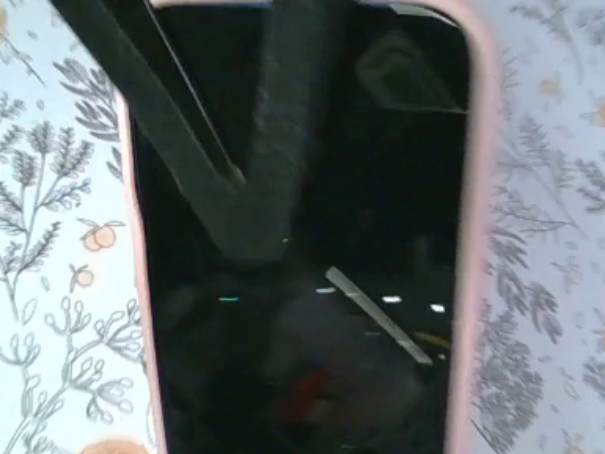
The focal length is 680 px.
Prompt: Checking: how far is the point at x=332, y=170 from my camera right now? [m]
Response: 0.127

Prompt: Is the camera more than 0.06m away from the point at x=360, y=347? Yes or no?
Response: Yes

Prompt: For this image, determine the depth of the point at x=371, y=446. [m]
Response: 0.145

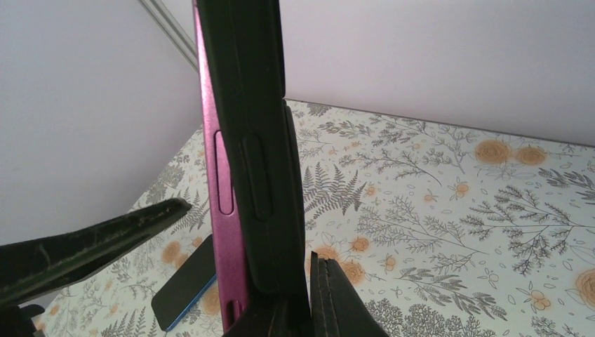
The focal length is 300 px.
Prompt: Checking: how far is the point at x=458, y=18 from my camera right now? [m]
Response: 0.312

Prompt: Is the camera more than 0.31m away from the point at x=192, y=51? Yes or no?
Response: Yes

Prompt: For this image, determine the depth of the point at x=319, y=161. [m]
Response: 0.507

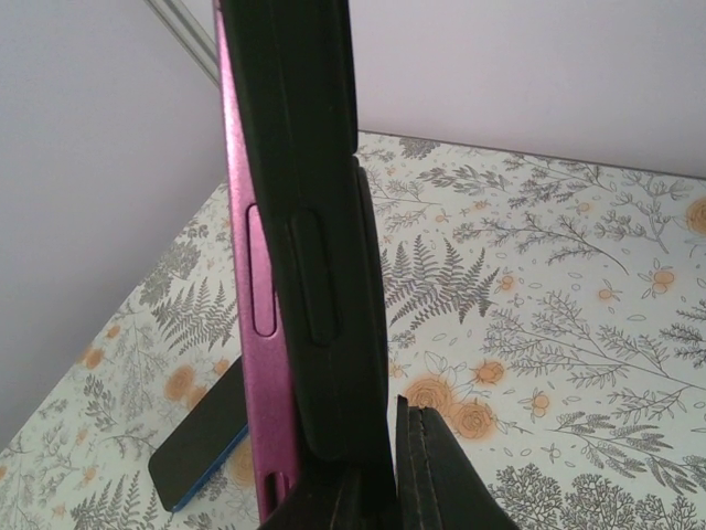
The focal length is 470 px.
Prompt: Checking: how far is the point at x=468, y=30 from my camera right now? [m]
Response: 0.391

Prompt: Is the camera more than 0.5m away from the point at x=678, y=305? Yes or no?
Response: No

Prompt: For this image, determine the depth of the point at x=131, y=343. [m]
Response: 0.606

